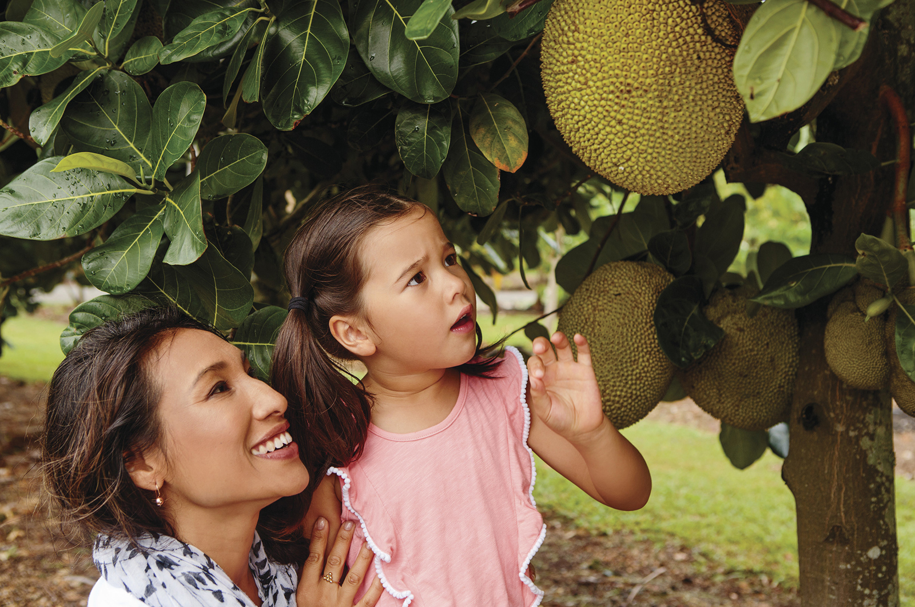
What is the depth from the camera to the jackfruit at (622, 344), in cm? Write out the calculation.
Edges: (618, 260), (616, 428)
True span across the view ≈ 28.9 cm
Span in pixels = √((618 - 616)² + (428 - 260)²) = 168 px
Focal length ≈ 690 px
Distance = focal length · true span / span in pixels = 690 · 28.9 / 168 = 118.7 cm
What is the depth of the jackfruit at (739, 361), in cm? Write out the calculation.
Edges: (744, 284), (745, 429)
True span across the view ≈ 25.0 cm
Span in pixels = √((745 - 744)² + (429 - 284)²) = 145 px
Distance = focal length · true span / span in pixels = 690 · 25.0 / 145 = 119.0 cm
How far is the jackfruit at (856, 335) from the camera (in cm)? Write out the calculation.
Edges: (862, 278), (870, 389)
True span across the view ≈ 15.9 cm
Span in pixels = √((870 - 862)² + (389 - 278)²) = 111 px
Distance = focal length · true span / span in pixels = 690 · 15.9 / 111 = 98.8 cm
